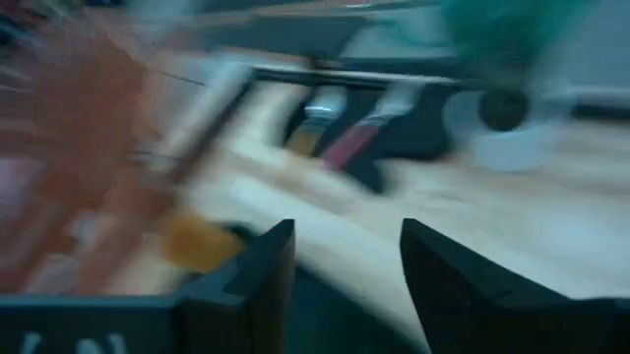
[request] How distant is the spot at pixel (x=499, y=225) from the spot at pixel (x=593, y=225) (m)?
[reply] 0.076
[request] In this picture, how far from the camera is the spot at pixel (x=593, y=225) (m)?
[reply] 0.292
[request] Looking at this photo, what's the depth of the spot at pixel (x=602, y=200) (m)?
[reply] 0.300
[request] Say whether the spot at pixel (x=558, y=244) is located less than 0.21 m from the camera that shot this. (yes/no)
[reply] no
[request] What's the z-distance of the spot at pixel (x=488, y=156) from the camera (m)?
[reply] 0.358
